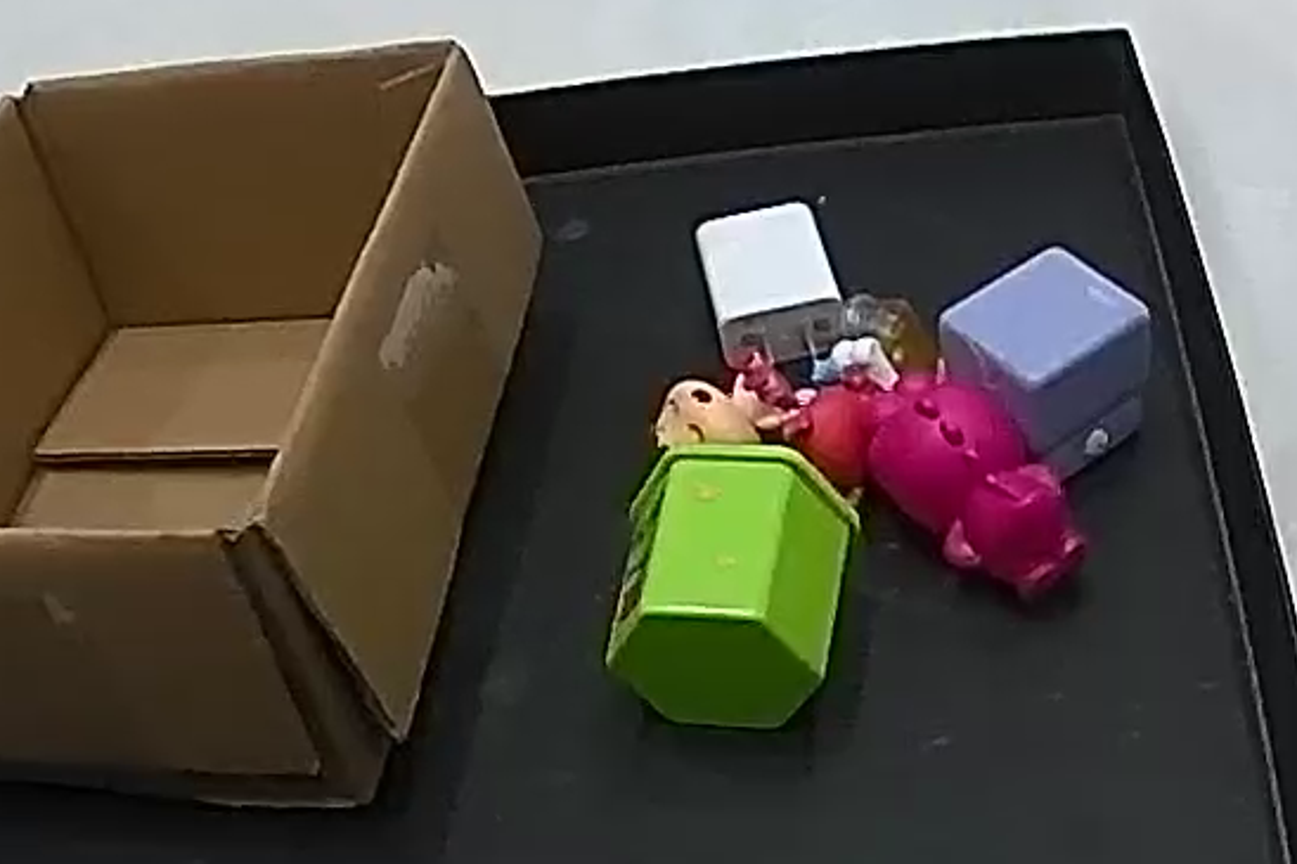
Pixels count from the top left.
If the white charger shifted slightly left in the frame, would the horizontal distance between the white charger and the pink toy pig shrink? no
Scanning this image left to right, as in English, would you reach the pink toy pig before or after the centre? after
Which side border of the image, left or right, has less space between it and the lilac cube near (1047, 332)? right
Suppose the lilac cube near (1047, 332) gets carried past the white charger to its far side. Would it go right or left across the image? left
